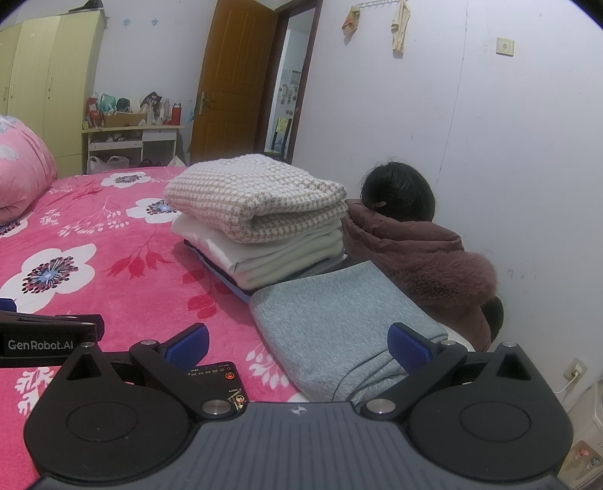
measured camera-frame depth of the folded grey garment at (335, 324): 377 millimeters
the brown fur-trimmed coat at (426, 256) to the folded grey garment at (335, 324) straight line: 216 millimeters
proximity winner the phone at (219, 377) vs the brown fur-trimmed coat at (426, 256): the phone
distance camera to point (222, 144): 2279 millimeters
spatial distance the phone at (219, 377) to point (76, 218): 663 millimeters
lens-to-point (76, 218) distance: 605 millimeters
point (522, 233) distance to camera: 783 millimeters
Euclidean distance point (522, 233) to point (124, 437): 1131 millimeters
